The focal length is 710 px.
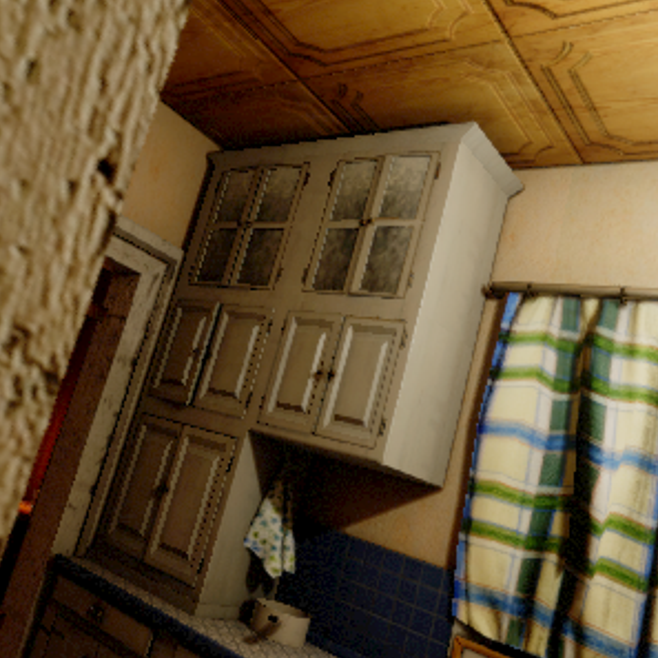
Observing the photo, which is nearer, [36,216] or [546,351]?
[36,216]

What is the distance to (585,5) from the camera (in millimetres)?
2168

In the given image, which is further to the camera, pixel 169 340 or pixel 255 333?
pixel 169 340

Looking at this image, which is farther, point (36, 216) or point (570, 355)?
point (570, 355)

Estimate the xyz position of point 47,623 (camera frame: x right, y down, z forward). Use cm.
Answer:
(-120, 124, 288)

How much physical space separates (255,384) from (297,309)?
0.35 metres

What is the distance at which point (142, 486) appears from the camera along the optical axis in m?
3.03

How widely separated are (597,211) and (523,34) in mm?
874

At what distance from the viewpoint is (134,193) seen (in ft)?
10.4

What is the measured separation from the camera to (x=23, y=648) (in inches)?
114

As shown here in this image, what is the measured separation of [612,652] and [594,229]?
1485 mm

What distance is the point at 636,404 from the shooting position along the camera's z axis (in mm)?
2541

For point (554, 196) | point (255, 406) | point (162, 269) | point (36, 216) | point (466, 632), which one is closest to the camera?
point (36, 216)

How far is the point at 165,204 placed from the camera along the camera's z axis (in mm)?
3334

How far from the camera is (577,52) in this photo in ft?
7.79

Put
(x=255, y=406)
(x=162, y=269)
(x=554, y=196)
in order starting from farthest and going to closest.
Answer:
(x=162, y=269) → (x=554, y=196) → (x=255, y=406)

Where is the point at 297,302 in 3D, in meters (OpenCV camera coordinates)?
(-0.15, -0.11, 2.92)

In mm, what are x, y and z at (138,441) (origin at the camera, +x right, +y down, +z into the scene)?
(-882, 511, 3144)

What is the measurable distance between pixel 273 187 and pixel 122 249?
75 cm

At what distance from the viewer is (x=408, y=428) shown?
2.62 m

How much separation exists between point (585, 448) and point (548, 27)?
53.4 inches

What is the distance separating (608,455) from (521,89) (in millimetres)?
1280

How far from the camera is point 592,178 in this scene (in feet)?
9.85
